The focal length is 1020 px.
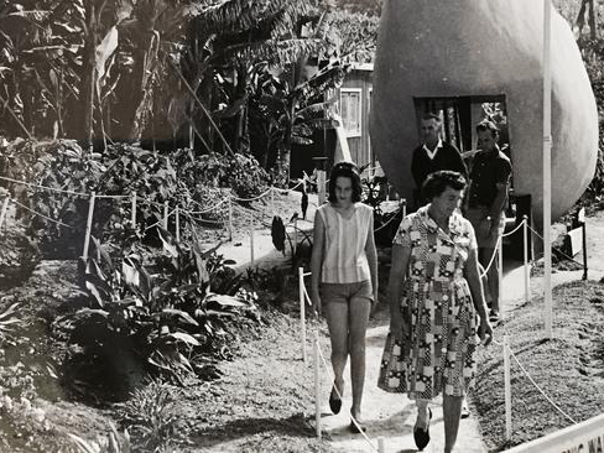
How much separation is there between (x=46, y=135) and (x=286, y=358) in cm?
401

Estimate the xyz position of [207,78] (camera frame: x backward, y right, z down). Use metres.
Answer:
(-15.15, -1.41, -2.20)

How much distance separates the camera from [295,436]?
5465 millimetres

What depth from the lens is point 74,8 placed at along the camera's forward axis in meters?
10.6

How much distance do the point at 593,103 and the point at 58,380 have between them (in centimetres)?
668

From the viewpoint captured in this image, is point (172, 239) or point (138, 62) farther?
point (138, 62)

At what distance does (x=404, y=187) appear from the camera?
10.1m

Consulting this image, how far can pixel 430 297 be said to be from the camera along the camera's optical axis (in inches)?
204

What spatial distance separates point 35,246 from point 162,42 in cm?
644

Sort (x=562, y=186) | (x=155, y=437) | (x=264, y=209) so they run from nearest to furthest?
(x=155, y=437), (x=562, y=186), (x=264, y=209)

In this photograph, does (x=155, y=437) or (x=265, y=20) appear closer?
(x=155, y=437)

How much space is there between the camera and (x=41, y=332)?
19.4 ft

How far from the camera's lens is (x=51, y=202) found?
8.44 m

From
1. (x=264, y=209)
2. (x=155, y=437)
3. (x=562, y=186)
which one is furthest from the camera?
(x=264, y=209)

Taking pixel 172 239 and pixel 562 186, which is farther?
pixel 562 186

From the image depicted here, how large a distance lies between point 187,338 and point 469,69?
4392mm

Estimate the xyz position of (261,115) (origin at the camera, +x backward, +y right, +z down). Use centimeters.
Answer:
(-1648, -65, -179)

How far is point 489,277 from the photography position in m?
8.07

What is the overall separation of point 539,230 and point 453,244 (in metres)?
5.22

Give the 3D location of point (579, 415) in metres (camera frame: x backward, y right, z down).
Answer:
(-5.78, 1.57, 1.07)

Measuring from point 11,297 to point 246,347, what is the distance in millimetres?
1768

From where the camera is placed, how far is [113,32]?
11.7 metres

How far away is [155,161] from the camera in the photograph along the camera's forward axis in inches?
420
